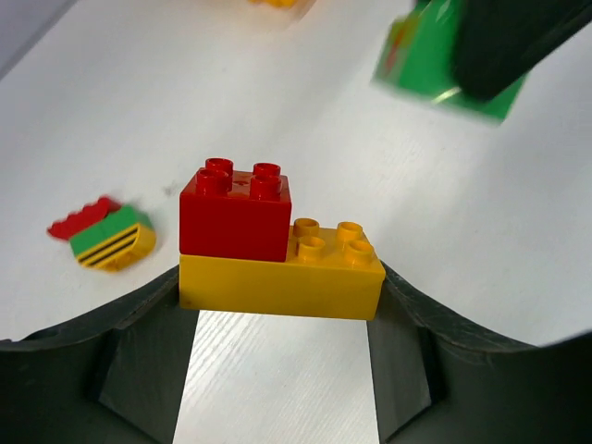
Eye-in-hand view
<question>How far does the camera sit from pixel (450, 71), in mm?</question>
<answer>Maybe 88 millimeters.</answer>
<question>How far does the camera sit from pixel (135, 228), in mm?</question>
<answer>Maybe 316 millimeters.</answer>
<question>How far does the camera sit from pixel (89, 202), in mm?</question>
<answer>Maybe 361 millimeters.</answer>
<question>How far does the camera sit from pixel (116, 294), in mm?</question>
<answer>Maybe 334 millimeters.</answer>
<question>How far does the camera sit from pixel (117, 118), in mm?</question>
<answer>Maybe 382 millimeters.</answer>
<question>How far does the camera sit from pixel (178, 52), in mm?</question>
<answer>Maybe 395 millimeters.</answer>
